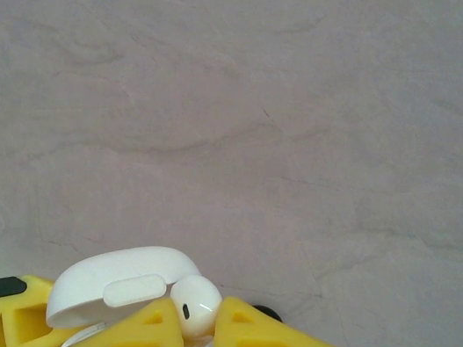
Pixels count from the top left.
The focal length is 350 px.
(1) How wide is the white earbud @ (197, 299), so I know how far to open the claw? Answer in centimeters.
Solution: That'd be about 1.1 centimeters.
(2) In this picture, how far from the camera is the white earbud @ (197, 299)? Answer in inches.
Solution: Depth: 3.4 inches.
